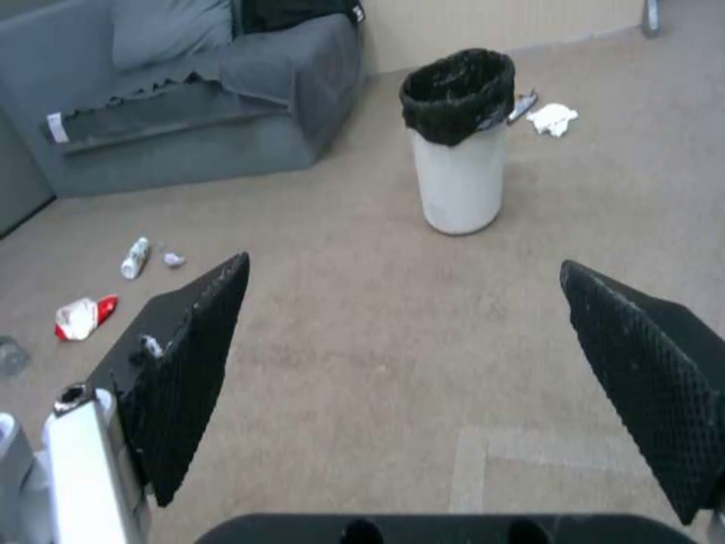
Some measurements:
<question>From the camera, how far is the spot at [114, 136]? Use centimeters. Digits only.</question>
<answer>150.1</answer>
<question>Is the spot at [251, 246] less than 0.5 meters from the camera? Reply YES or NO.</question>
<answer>NO</answer>
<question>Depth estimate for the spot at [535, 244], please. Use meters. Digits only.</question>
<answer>0.816</answer>
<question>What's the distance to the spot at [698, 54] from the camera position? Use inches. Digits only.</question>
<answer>48.4</answer>
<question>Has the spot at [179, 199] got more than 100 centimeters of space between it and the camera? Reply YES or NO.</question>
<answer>YES</answer>
